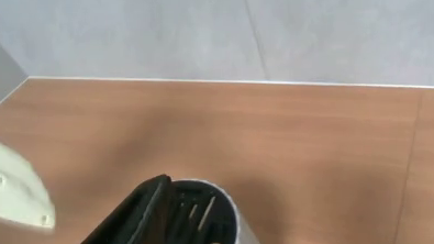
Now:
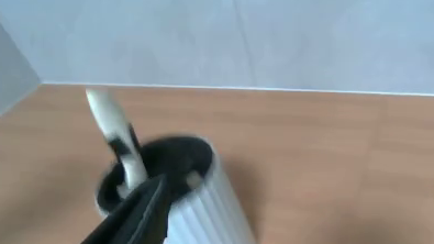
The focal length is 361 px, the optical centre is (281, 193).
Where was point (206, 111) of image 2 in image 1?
[211, 112]
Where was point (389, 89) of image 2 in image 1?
[426, 81]
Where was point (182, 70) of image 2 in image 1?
[182, 62]
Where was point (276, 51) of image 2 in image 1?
[290, 38]
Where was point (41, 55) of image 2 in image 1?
[22, 48]
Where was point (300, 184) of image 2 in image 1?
[329, 208]
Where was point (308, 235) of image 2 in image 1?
out of view
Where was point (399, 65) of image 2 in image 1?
out of view
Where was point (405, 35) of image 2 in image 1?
out of view
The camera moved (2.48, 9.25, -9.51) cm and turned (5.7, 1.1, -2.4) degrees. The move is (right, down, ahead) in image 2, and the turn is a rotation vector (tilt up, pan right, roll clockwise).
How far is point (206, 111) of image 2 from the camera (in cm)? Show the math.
In image 1: (211, 112)
Lens distortion: small
With the camera's turn undone = (211, 112) rotated by (-5.7, -1.1, 2.4) degrees = (208, 146)
Shift in y = 146 - 111 = 35 px
Pixels from centre = 146 - 193 = -47 px
Depth = (focal length * move down - pixels from centre * move ahead) / shift = (361 * 9.25 - (-47) * (-9.51)) / 35 = (3339.25 - 446.97) / 35 = 2892.28 / 35 = 82.6 cm
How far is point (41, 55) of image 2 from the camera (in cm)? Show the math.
In image 1: (22, 48)
Lens distortion: small
With the camera's turn undone = (22, 48) rotated by (-5.7, -1.1, 2.4) degrees = (26, 76)
Shift in y = 76 - 55 = 21 px
Pixels from centre = 76 - 193 = -117 px
Depth = (focal length * move down - pixels from centre * move ahead) / shift = (361 * 9.25 - (-117) * (-9.51)) / 21 = (3339.25 - 1112.67) / 21 = 2226.58 / 21 = 106.0 cm
